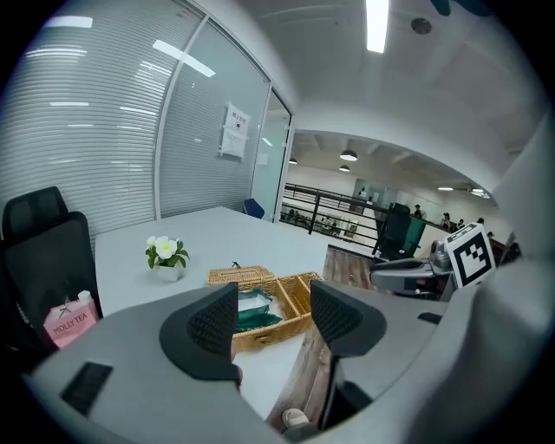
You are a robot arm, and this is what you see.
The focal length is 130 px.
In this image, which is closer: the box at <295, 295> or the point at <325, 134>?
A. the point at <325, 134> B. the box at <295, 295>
B
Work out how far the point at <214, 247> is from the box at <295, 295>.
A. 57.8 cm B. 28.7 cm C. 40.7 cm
C
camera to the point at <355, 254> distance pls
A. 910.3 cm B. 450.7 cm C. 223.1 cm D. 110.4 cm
C
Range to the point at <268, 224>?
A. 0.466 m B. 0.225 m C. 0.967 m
C
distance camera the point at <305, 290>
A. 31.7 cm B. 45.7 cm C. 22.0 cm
A
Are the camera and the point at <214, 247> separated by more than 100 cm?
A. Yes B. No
B
